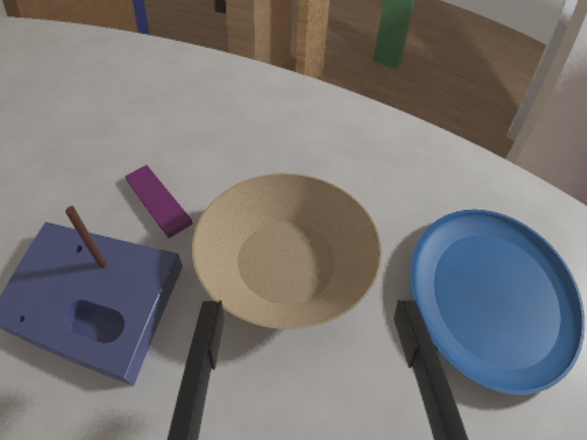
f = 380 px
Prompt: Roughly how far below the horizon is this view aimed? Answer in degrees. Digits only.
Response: 51

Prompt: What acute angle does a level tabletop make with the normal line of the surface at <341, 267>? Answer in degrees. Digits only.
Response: 53

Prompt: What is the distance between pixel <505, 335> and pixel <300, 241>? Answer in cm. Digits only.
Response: 15.8

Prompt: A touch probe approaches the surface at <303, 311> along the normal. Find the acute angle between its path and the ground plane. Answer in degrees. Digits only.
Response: 50

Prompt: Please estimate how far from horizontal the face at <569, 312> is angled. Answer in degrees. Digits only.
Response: 21

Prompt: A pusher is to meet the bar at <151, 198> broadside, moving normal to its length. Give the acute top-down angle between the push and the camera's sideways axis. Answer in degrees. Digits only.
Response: 43

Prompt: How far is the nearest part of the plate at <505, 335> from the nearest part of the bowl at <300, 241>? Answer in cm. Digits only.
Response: 3.1

